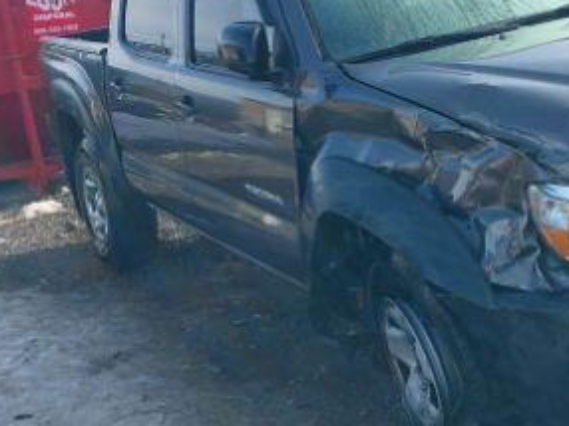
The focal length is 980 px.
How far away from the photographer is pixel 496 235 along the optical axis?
271cm

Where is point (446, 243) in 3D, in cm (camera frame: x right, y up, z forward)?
(48, -9, 286)

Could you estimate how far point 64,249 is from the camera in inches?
296

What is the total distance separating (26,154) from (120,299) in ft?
14.2

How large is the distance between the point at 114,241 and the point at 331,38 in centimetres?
306

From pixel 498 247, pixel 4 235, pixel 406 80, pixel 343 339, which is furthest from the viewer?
pixel 4 235

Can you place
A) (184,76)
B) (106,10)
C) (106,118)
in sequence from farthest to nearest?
(106,10) > (106,118) > (184,76)

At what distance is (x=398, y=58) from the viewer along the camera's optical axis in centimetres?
351

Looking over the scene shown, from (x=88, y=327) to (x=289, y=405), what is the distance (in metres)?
1.81

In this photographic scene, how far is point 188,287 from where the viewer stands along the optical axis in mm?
6065

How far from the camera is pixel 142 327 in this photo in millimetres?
5500

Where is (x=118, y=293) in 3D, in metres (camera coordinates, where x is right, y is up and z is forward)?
(-1.00, -0.50, 6.19)

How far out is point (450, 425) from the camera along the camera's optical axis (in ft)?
10.4

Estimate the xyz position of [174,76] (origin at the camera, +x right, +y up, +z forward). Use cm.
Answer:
(-52, 65, 482)

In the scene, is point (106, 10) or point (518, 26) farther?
point (106, 10)

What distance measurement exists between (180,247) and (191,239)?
0.16 m

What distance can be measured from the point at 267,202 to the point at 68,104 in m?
2.94

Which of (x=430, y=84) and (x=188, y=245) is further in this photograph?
(x=188, y=245)

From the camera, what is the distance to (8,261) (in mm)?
7364

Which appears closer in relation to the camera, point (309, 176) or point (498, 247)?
point (498, 247)

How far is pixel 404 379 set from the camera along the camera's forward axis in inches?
137

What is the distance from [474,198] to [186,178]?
7.93 feet

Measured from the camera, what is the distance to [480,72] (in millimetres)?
3105
